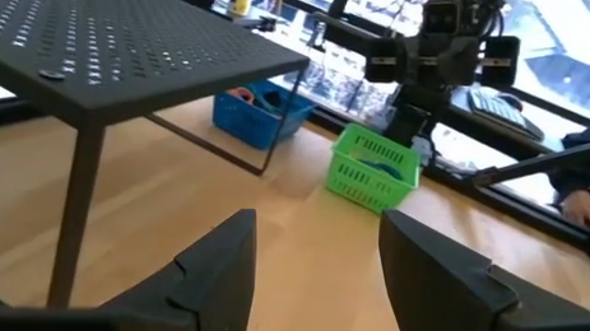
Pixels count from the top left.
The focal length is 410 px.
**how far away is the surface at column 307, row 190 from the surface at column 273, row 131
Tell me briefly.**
Roughly 9.3 centimeters in a straight line.

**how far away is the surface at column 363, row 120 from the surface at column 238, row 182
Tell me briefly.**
Roughly 35.2 centimeters in a straight line.

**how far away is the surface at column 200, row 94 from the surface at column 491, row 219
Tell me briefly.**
Roughly 57.2 centimeters in a straight line.

